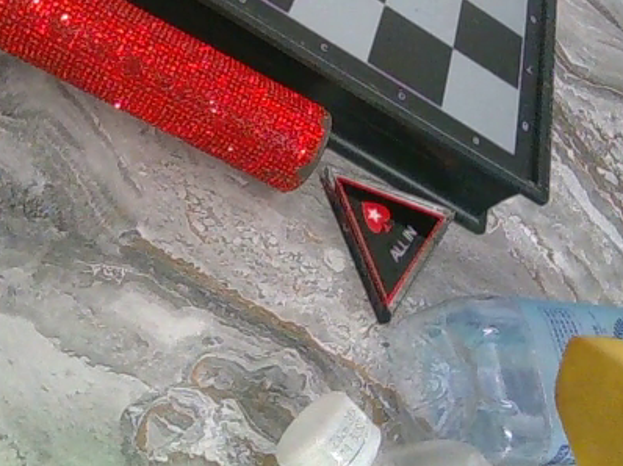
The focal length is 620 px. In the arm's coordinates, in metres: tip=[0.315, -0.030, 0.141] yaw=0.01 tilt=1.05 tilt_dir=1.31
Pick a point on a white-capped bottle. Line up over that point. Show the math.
White-capped bottle: at (356, 465)
Going straight down, the gripper lands at: (79, 447)
Offset right in the image ~ 0.073 m
Offset up in the image ~ -0.006 m
Image right, in the arm's axes = (cos(yaw), sin(yaw)) = (cos(0.01), sin(0.01)) = (1.000, 0.010)
Image up, in the arm's axes = (-sin(yaw), cos(yaw)) = (-0.010, 1.000)
Move = offset right * image right + offset up * image up = 0.073 * (1.000, 0.010) + (-0.006) * (-0.010, 1.000) = (0.073, -0.005) m
Goal = tip + move = (0.315, -0.030) + (0.073, -0.005) = (0.388, -0.035) m
Distance to move = sqrt(0.073**2 + (-0.005)**2) = 0.073 m
Lined up before moving (within 0.02 m)? 0.073 >= 0.02, so no
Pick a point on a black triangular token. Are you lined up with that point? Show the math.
Black triangular token: at (387, 233)
Going straight down, the gripper lands at: (79, 447)
Offset right in the image ~ 0.120 m
Offset up in the image ~ 0.088 m
Image right, in the arm's axes = (cos(yaw), sin(yaw)) = (cos(0.01), sin(0.01)) = (1.000, 0.010)
Image up, in the arm's axes = (-sin(yaw), cos(yaw)) = (-0.010, 1.000)
Move = offset right * image right + offset up * image up = 0.120 * (1.000, 0.010) + 0.088 * (-0.010, 1.000) = (0.119, 0.089) m
Goal = tip + move = (0.315, -0.030) + (0.119, 0.089) = (0.434, 0.059) m
Distance to move = sqrt(0.119**2 + 0.089**2) = 0.149 m
Lined up (within 0.02 m)? 0.149 >= 0.02, so no
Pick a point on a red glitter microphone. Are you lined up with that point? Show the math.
Red glitter microphone: at (74, 27)
Going straight down, the gripper lands at: (79, 447)
Offset right in the image ~ -0.028 m
Offset up in the image ~ 0.129 m
Image right, in the arm's axes = (cos(yaw), sin(yaw)) = (cos(0.01), sin(0.01)) = (1.000, 0.010)
Image up, in the arm's axes = (-sin(yaw), cos(yaw)) = (-0.010, 1.000)
Move = offset right * image right + offset up * image up = -0.028 * (1.000, 0.010) + 0.129 * (-0.010, 1.000) = (-0.029, 0.129) m
Goal = tip + move = (0.315, -0.030) + (-0.029, 0.129) = (0.286, 0.099) m
Distance to move = sqrt((-0.029)**2 + 0.129**2) = 0.132 m
Lined up (within 0.02 m)? 0.132 >= 0.02, so no
